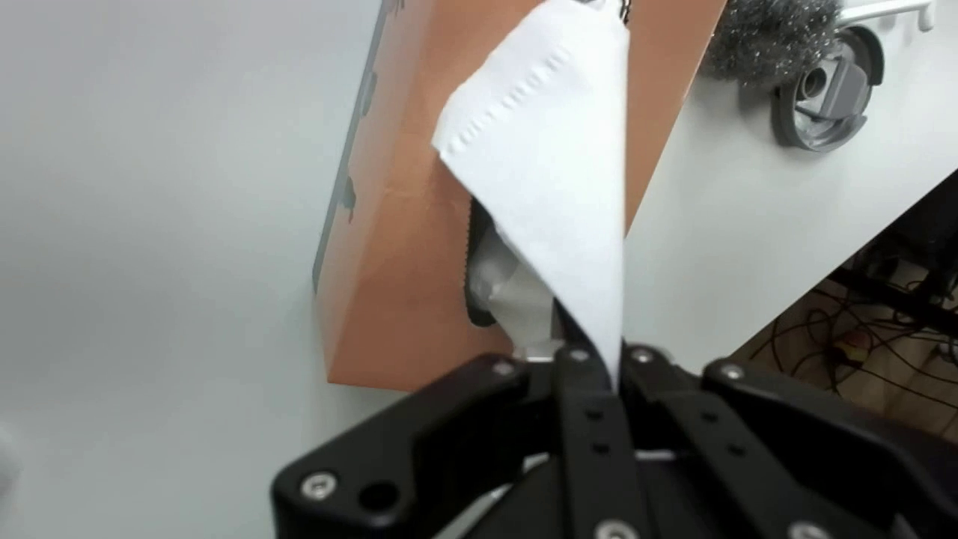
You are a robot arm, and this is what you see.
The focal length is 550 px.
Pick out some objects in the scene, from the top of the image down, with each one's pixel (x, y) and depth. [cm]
1. gray scrubbing brush: [763, 44], 31.7 cm
2. gray plastic lid: [824, 108], 40.1 cm

